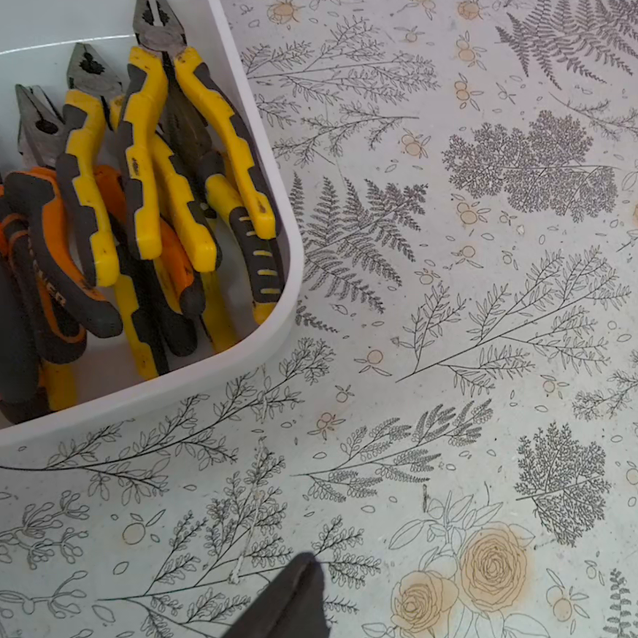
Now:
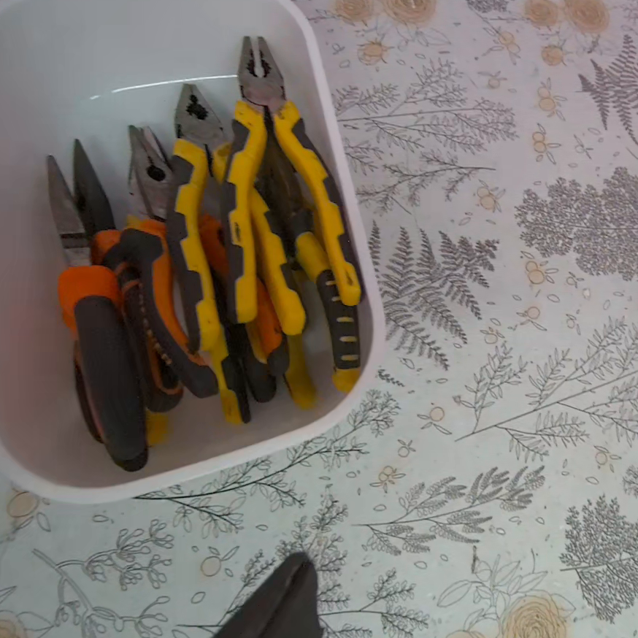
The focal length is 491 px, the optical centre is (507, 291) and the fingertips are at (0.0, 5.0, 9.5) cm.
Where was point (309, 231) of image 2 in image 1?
[219, 173]
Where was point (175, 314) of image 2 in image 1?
[69, 254]
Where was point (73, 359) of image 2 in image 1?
out of view
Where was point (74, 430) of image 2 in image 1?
out of view
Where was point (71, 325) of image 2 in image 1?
out of view
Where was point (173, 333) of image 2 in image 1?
[66, 271]
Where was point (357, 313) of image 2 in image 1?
[276, 248]
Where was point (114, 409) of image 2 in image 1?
out of view
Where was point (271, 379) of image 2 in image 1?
[189, 328]
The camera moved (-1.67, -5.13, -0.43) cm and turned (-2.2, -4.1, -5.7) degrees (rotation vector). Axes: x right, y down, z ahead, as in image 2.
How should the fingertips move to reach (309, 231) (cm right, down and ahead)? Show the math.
In image 1: (219, 173)
Lens distortion: small
Corrected for the turn = (219, 173) rotated by (2.2, 4.1, 5.7) degrees = (275, 132)
Parallax in y = 132 - 231 = -99 px
Pixels from centre = 132 - 291 = -159 px
Depth = (focal length · move down - pixels from centre · move ahead) / parallax = (491 · (-5.13) - (-159) · (-0.43)) / (-99) = (-2518.83 - 68.37) / (-99) = -2587.2 / (-99) = 26.1 cm
Right of the camera ≈ -10.6 cm
Down from the camera ≈ -3.0 cm
From the fingertips = (right, down, depth) - fingertips = (-10.6, -3.0, 26.1) - (0.0, 5.0, 9.5) = (-10.6, -8.0, 16.6) cm
Between the fingers? no
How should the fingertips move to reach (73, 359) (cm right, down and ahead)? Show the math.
In image 1: out of view, so can't triangulate
Depth by eye ≈ 23.6 cm
Right of the camera ≈ -20.9 cm
Down from the camera ≈ 3.0 cm
From the fingertips = (right, down, depth) - fingertips = (-20.9, 3.0, 23.6) - (0.0, 5.0, 9.5) = (-20.9, -2.0, 14.1) cm
Between the fingers? no
